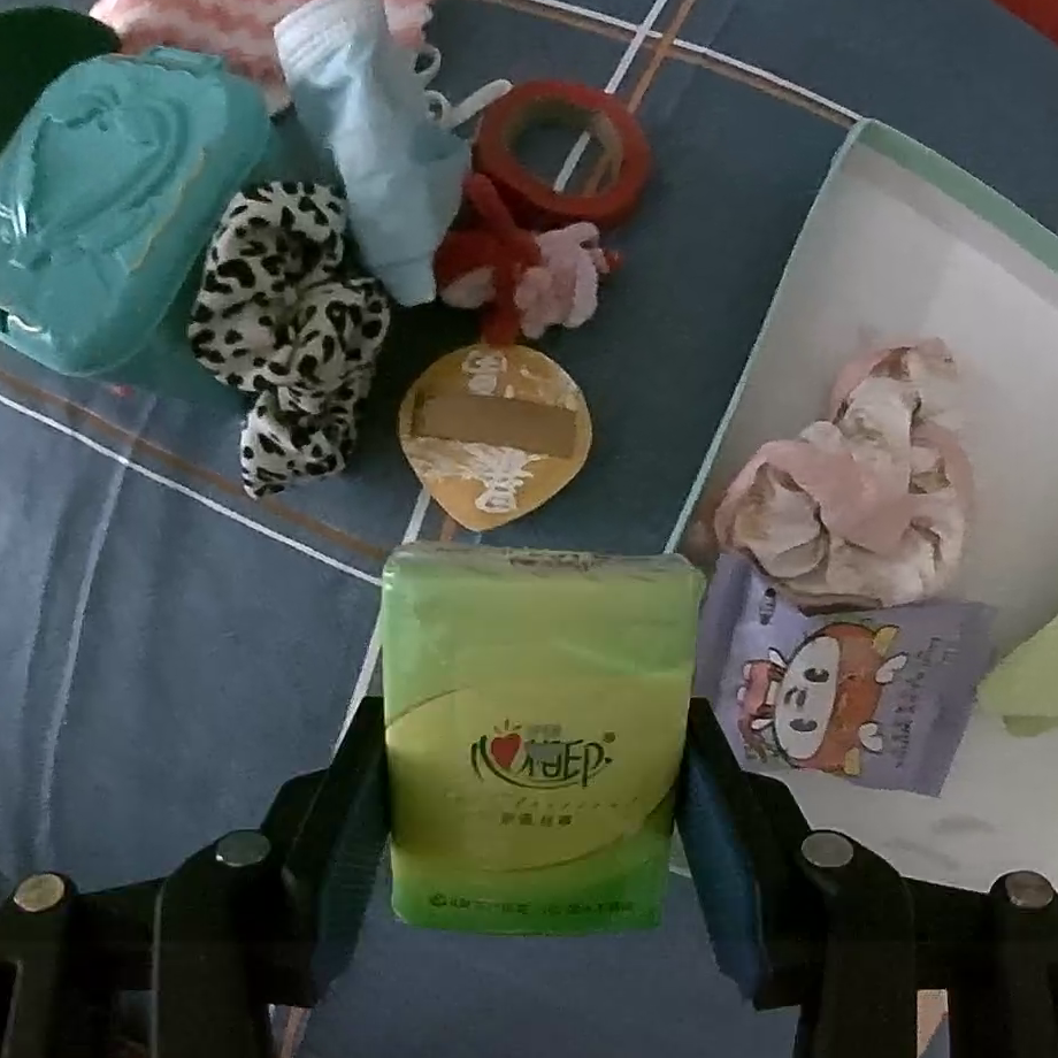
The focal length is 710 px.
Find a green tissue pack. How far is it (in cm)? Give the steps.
Position in the image: (537, 731)
Opposite edges: (383, 734), (683, 749)
Apparent size = √((683 - 383)² + (749 - 734)²) = 300 px
Actual size ≈ 4.4 cm
Depth = focal length × actual size / apparent size = 710 × 4.4 / 300 = 10.4 cm
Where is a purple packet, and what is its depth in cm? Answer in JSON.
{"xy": [845, 685], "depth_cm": 16.6}
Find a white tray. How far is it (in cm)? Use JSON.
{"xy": [891, 178], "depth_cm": 19.6}
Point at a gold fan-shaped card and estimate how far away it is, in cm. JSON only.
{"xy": [495, 437], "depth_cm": 18.7}
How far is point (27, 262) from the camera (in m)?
0.125
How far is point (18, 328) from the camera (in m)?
0.127
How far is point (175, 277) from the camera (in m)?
0.132
